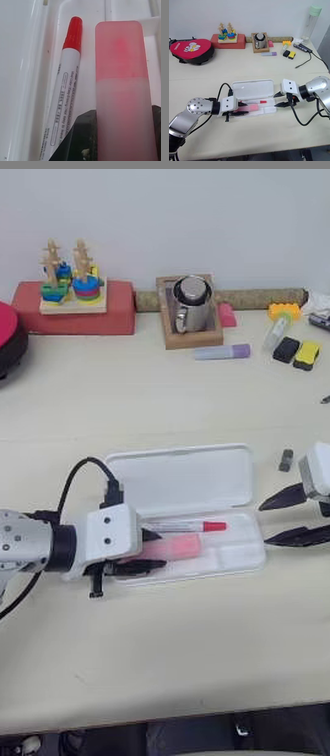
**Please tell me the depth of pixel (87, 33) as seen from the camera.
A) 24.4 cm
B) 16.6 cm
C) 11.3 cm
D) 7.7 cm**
B) 16.6 cm

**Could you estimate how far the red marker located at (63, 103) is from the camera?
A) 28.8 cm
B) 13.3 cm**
B) 13.3 cm

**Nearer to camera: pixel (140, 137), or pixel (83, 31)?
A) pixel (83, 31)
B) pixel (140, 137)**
B) pixel (140, 137)

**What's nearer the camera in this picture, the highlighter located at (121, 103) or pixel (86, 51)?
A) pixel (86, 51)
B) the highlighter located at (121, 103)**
B) the highlighter located at (121, 103)

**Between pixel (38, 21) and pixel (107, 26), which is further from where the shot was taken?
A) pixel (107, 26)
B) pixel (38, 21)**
B) pixel (38, 21)

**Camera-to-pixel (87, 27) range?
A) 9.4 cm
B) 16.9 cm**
B) 16.9 cm

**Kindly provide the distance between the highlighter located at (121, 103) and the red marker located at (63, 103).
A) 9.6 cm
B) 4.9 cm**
B) 4.9 cm

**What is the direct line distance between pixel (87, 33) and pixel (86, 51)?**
1.7 cm

